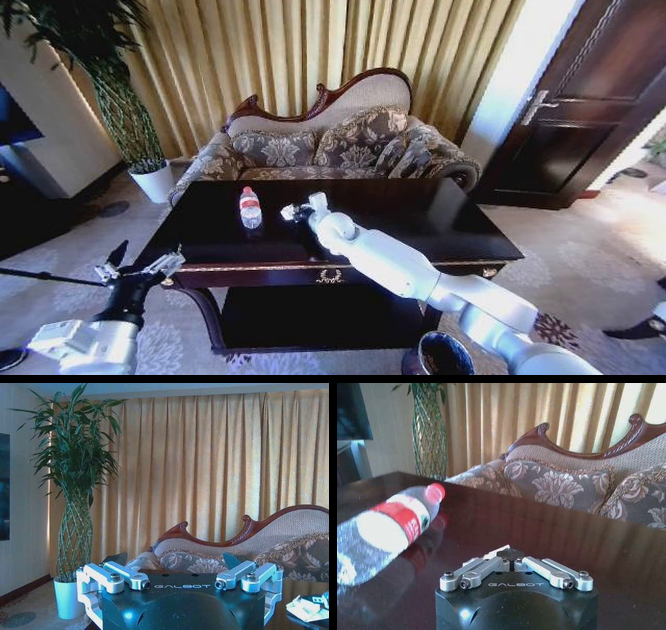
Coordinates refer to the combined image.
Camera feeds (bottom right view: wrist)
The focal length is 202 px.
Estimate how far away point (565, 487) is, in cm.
126.7
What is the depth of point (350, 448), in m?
2.055
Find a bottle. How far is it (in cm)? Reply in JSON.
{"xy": [389, 527], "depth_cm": 22.7}
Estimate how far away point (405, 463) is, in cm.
258.2
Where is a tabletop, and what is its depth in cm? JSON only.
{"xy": [553, 533], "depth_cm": 30.9}
